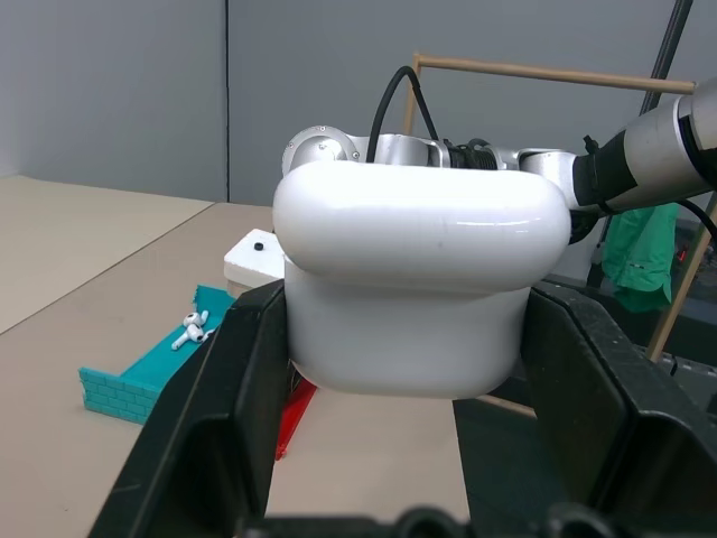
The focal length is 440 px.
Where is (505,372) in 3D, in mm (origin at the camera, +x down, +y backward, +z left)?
(22, -92, -31)

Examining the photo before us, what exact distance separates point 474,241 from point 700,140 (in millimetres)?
286

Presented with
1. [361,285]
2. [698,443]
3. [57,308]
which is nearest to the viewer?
[698,443]

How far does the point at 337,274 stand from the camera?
2.98 inches

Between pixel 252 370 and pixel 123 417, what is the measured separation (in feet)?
0.90

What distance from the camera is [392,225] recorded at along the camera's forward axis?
7.1 centimetres

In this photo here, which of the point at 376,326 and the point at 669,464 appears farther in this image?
the point at 376,326

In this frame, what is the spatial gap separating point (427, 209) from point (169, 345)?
13.92 inches

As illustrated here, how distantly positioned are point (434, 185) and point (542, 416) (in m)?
0.05

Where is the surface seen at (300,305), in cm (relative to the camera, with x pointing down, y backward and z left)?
(0.7, -8.7, 1.1)

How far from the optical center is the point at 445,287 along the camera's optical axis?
0.08 metres

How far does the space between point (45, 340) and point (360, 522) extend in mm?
410

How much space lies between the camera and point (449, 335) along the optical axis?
87 millimetres

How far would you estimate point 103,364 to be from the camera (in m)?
0.34

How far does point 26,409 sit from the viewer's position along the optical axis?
0.934 ft

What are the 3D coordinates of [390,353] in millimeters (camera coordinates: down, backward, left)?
(17, -88, -6)

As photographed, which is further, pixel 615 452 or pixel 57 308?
pixel 57 308

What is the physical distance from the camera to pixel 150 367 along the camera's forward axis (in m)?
0.34

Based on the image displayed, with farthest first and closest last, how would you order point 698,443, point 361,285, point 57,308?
point 57,308 → point 361,285 → point 698,443

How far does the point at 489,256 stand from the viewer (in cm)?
7.1

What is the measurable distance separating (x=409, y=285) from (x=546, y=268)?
2.3 centimetres

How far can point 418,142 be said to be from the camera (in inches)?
13.47

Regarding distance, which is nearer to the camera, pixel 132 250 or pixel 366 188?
pixel 366 188
